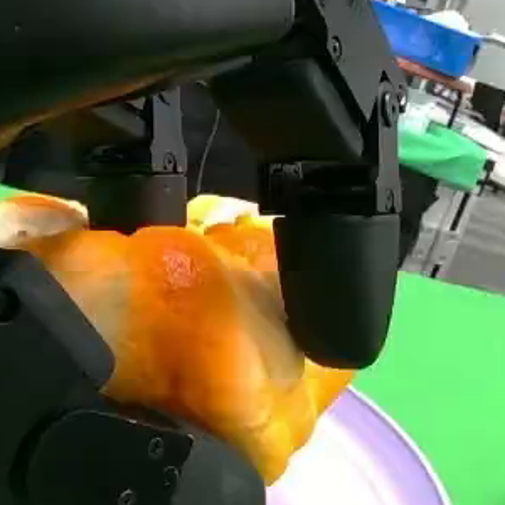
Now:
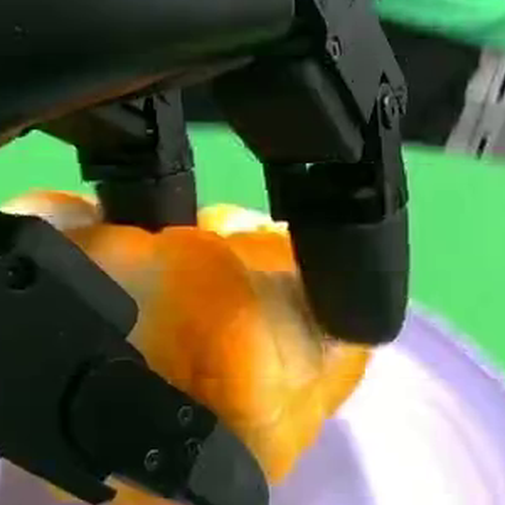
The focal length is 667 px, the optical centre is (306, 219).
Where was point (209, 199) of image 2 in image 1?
hidden
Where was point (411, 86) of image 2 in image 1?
hidden
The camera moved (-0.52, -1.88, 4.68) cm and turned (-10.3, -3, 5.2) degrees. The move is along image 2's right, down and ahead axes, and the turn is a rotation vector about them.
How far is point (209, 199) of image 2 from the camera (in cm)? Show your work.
In image 1: hidden, so can't triangulate
Depth ≈ 36.8 cm
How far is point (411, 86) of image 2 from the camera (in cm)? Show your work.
In image 1: hidden, so can't triangulate
Depth ≈ 97.1 cm
